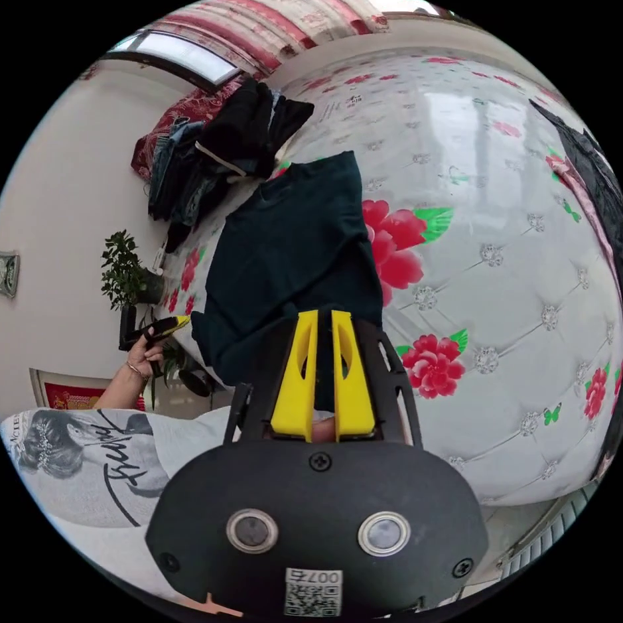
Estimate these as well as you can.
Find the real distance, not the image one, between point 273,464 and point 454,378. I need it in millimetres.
approximately 206 millimetres
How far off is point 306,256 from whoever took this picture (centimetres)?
approximately 29.6 centimetres
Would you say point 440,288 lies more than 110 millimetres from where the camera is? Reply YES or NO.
YES
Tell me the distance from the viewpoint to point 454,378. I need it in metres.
approximately 0.158 metres
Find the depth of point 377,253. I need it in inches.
approximately 9.3 inches
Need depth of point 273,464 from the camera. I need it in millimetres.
approximately 42 millimetres
